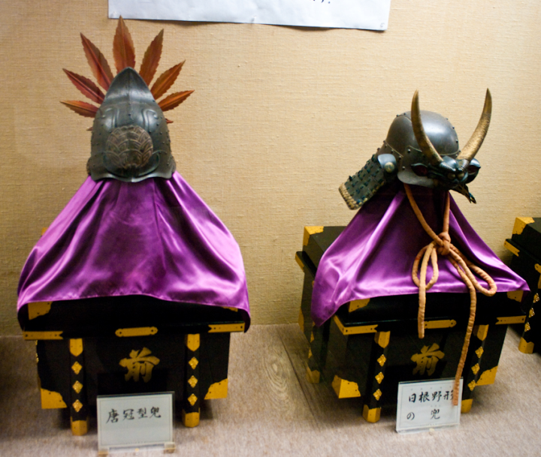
[INFO] estimated width of the samurai helmet at (x=128, y=112): 0.31 m
[INFO] camera-to-purple silk cloth at (x=137, y=248) distance: 2.02 m
[INFO] longest side of the black base box at (x=395, y=339): 0.54 m
[INFO] the white label card at (x=134, y=420) real-world length: 0.19 m
[INFO] the orange silk cord at (x=461, y=269) width, estimated: 0.18 m
[INFO] breadth of the wooden stand leg at (x=77, y=389): 0.04 m
[INFO] length estimate for the wooden stand leg at (x=77, y=389): 0.24 m
